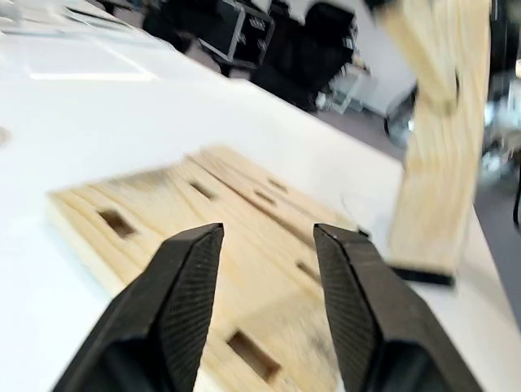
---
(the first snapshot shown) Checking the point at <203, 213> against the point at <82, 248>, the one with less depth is the point at <82, 248>.
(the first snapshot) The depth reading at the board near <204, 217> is 21.8 centimeters.
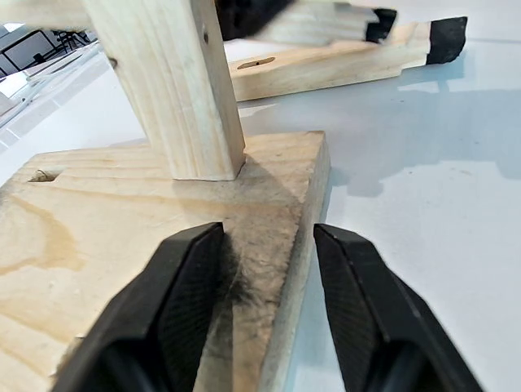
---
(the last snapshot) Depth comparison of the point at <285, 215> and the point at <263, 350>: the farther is the point at <285, 215>.
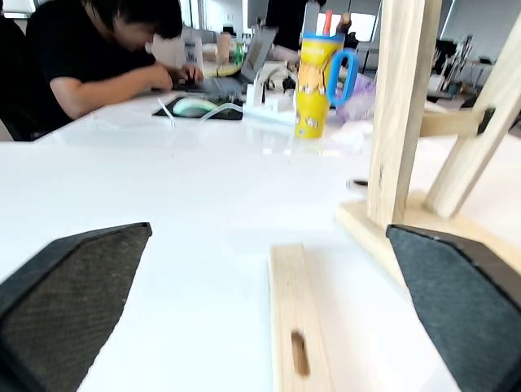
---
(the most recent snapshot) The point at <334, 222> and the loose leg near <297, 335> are 17.3 centimeters apart.
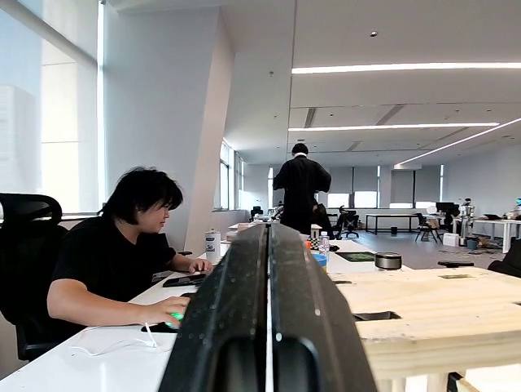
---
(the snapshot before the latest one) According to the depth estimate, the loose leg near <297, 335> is 17.3 centimeters from the camera.
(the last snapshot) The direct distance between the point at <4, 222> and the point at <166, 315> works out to 75.2 centimeters.
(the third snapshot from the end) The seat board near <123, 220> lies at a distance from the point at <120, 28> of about 8.4 centimeters.
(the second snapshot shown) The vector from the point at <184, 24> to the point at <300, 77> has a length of 14.1 centimeters.
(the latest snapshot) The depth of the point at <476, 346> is 14.5 centimeters.
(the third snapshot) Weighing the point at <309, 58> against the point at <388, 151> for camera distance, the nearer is the point at <388, 151>.
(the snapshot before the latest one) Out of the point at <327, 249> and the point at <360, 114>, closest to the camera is the point at <327, 249>.
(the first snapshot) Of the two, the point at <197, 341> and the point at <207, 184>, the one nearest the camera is the point at <197, 341>.
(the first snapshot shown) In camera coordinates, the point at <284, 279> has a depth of 19.3 centimeters.
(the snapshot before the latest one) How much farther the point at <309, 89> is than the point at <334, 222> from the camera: 21.9 centimeters.
